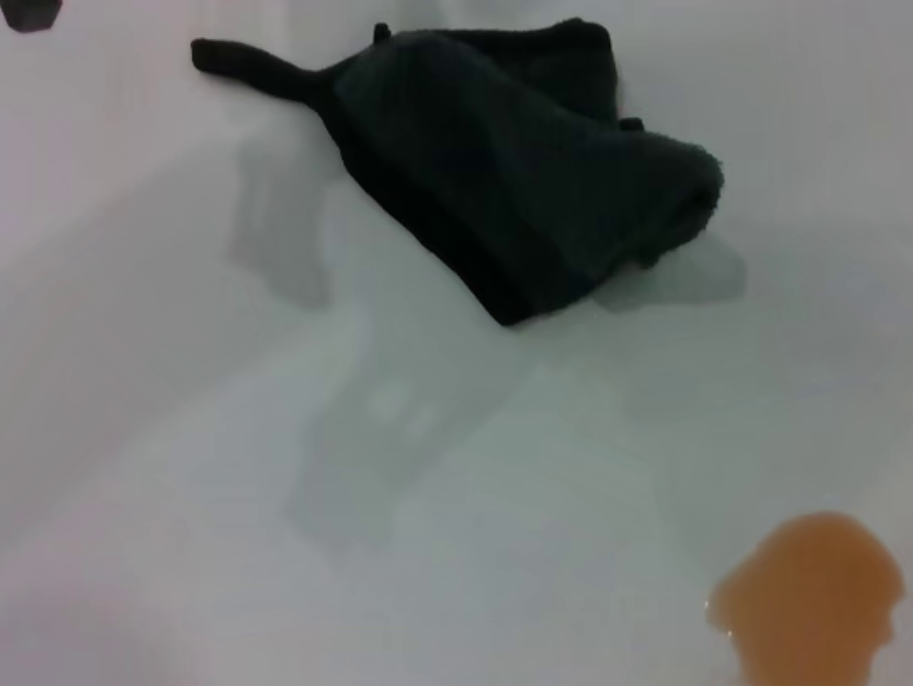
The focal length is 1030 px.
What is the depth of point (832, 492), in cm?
25.7
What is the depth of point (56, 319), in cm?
29.2
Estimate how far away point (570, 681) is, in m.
0.237
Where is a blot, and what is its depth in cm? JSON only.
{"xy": [803, 611], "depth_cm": 24.3}
